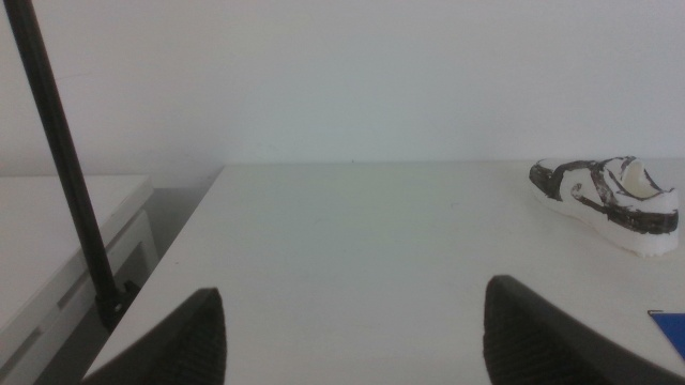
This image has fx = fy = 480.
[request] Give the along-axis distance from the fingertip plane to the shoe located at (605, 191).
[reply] Still 31 centimeters.
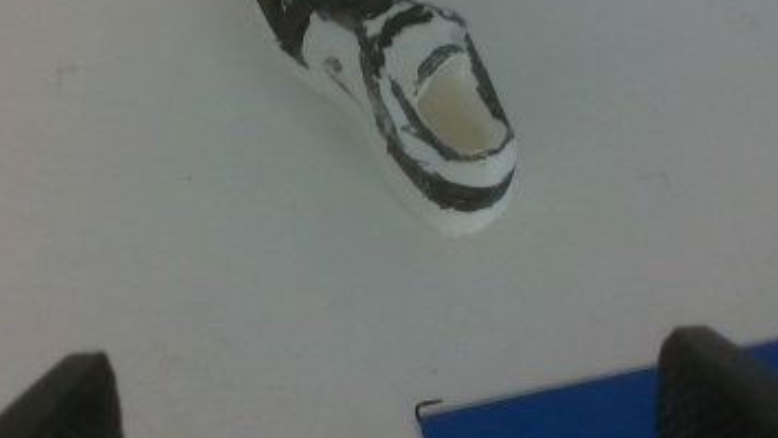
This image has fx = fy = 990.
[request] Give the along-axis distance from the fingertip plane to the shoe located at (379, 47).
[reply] Still 28 centimeters.
